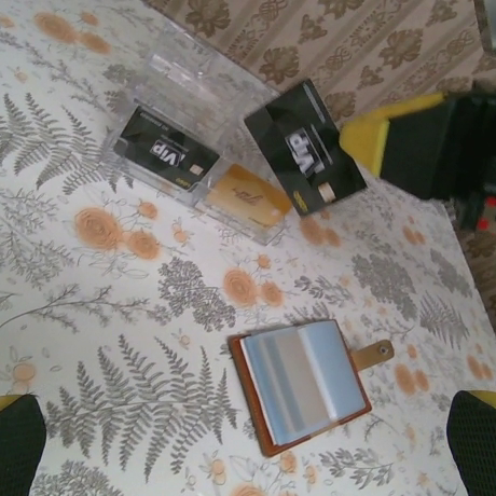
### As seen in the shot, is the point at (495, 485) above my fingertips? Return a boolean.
False.

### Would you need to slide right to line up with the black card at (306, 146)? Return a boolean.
True

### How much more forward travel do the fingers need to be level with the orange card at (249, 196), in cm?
~35.5 centimetres.

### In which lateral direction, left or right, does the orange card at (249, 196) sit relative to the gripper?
Right.

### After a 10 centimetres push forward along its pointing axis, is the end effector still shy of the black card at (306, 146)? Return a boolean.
True

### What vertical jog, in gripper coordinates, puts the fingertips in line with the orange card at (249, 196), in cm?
Down 6.1 centimetres.

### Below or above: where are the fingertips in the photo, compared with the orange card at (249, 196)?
Below.

